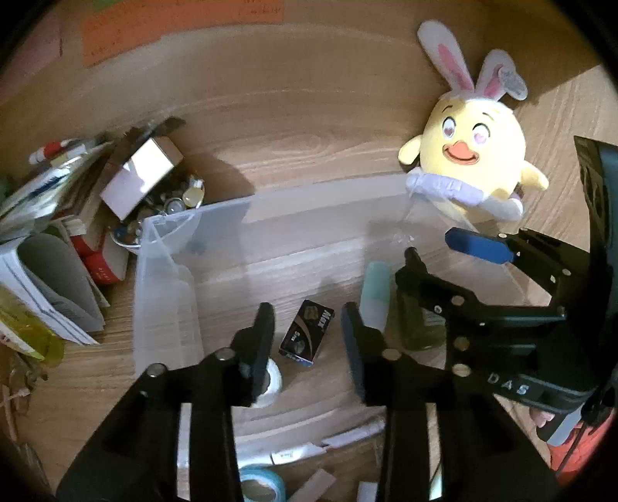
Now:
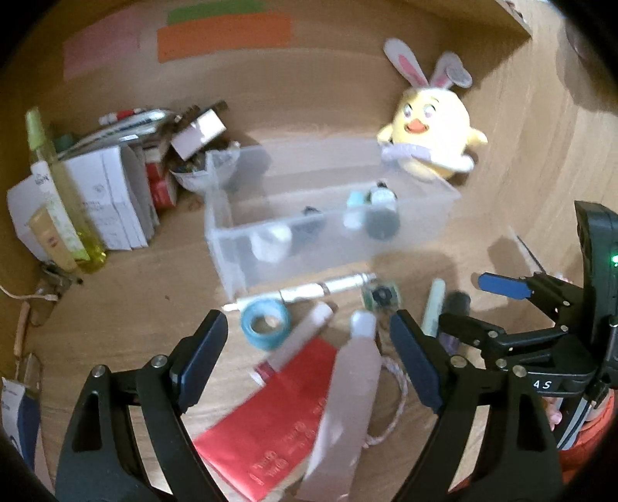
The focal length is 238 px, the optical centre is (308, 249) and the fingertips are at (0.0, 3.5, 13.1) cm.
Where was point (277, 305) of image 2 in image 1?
[265, 473]
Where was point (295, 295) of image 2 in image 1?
[291, 458]
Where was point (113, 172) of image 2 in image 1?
[23, 278]
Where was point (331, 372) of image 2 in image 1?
out of view
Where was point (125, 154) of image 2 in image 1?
[32, 247]
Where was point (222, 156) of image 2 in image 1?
[167, 223]
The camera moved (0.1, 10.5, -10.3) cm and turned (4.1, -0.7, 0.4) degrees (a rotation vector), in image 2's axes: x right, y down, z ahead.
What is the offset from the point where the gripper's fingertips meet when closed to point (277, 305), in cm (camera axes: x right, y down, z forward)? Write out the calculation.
In image 1: (265, 473)
Lens distortion: too large to triangulate
Depth ≈ 18.6 cm
Right of the camera = (x - centre x) · depth / focal length = (277 - 308) · 18.6 / 238 = -2.4 cm
Down from the camera = (y - centre y) · depth / focal length = (305 - 249) · 18.6 / 238 = 4.4 cm
Offset = (right, down, depth) - fingertips = (-2.4, 4.4, 18.6) - (0.0, 3.5, 13.1) = (-2.4, 0.9, 5.5) cm
Between the fingers? no
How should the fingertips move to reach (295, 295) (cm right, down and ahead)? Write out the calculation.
In image 1: (291, 458)
Lens distortion: too large to triangulate
Depth ≈ 20.2 cm
Right of the camera = (x - centre x) · depth / focal length = (295 - 308) · 20.2 / 238 = -1.1 cm
Down from the camera = (y - centre y) · depth / focal length = (295 - 249) · 20.2 / 238 = 3.9 cm
Offset = (right, down, depth) - fingertips = (-1.1, 3.9, 20.2) - (0.0, 3.5, 13.1) = (-1.1, 0.4, 7.1) cm
Between the fingers? no
